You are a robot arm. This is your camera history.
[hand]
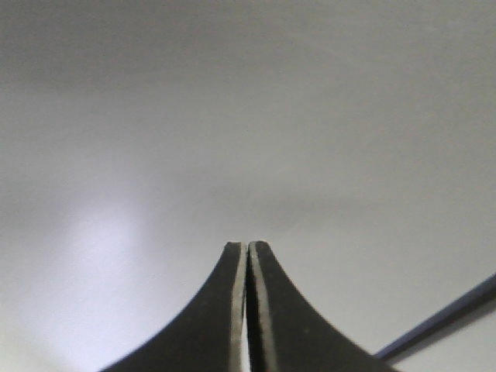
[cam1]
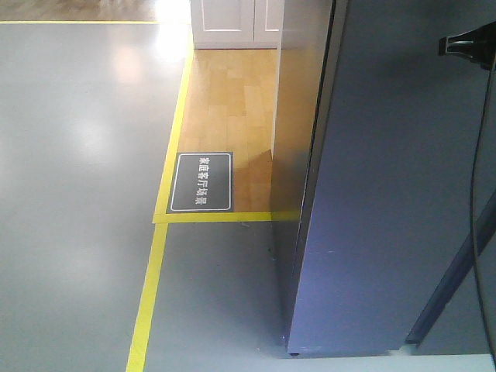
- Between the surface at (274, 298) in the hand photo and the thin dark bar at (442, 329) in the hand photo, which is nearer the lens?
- The surface at (274, 298) in the hand photo.
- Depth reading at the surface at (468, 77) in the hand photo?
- 0.11m.
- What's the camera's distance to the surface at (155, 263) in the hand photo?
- 0.20m.
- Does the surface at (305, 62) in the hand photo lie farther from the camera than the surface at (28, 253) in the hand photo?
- No.
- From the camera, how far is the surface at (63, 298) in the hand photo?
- 0.23m.
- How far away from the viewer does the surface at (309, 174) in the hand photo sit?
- 0.15m.
